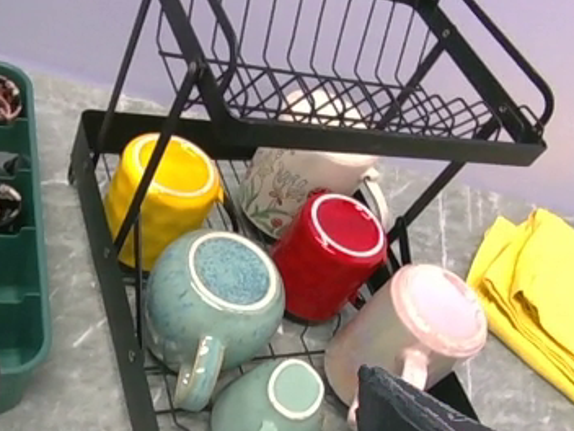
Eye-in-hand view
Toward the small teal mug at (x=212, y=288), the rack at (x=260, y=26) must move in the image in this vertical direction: down.
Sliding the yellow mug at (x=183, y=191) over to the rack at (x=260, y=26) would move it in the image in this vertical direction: up.
